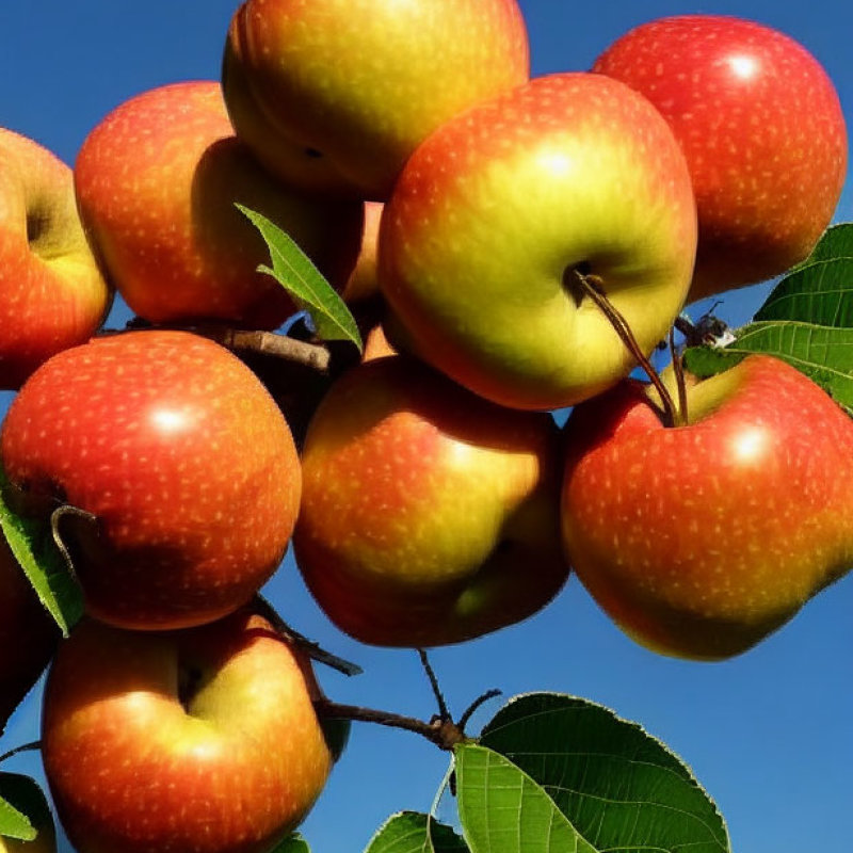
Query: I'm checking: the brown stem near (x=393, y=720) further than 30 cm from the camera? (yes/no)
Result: Yes.
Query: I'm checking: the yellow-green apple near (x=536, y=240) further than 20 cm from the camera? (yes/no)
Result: Yes.
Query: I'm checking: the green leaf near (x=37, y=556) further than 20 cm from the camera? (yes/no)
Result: Yes.
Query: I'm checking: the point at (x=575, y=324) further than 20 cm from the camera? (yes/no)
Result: Yes.
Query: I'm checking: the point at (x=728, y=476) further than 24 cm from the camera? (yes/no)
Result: Yes.
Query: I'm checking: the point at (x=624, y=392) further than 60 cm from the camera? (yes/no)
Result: No.
